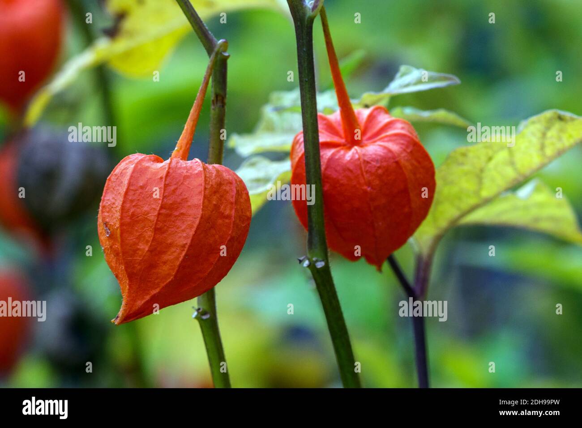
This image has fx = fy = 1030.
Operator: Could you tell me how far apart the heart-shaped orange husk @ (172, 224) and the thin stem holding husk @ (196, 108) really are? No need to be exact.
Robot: 4 centimeters
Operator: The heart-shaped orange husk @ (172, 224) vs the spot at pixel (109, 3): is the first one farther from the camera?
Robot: no
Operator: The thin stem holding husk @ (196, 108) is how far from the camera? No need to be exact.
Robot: Its depth is about 31 centimeters.
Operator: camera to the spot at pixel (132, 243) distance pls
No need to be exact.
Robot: Its depth is about 30 centimeters.
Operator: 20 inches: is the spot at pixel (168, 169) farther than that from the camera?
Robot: no
